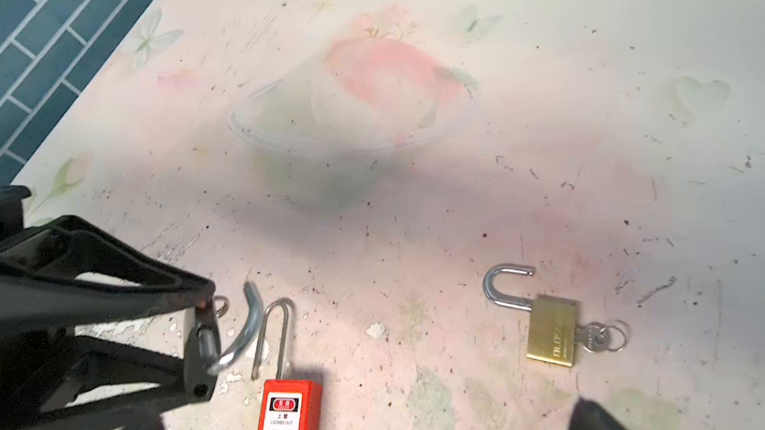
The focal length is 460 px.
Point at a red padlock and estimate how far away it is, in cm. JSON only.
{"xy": [292, 397], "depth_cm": 32.0}
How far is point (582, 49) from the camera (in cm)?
39.1
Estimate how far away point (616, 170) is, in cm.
33.3
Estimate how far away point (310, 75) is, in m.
0.501
